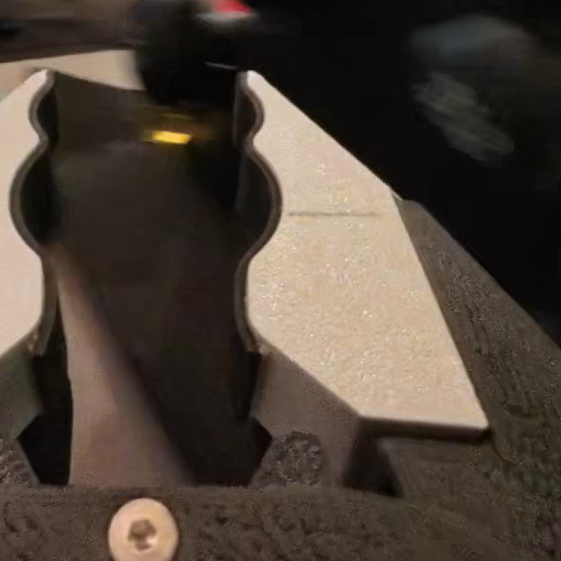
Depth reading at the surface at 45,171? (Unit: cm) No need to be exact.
10 cm
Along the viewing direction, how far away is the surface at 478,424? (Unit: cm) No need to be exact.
7 cm
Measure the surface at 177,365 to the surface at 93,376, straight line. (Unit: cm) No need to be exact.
4 cm
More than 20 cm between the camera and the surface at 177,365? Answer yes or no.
yes
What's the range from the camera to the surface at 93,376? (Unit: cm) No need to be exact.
30 cm
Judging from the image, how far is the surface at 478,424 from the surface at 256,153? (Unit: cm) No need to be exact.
5 cm
